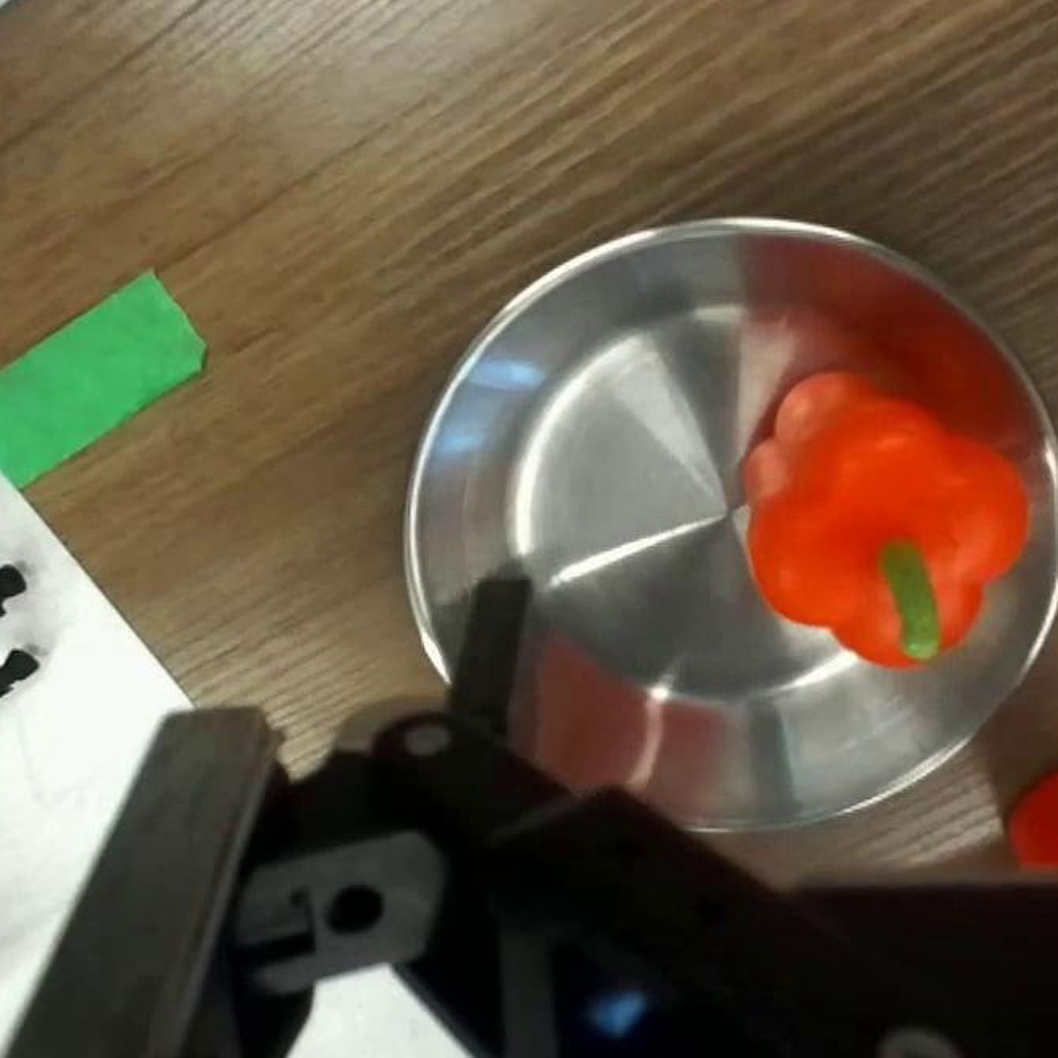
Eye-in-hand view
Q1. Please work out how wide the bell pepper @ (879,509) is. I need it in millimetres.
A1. About 43 mm.

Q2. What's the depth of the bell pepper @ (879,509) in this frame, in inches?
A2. It's about 8.2 in away.

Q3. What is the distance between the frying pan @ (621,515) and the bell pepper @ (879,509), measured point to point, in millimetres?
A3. ~79 mm

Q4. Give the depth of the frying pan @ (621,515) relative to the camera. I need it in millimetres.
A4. Around 271 mm.

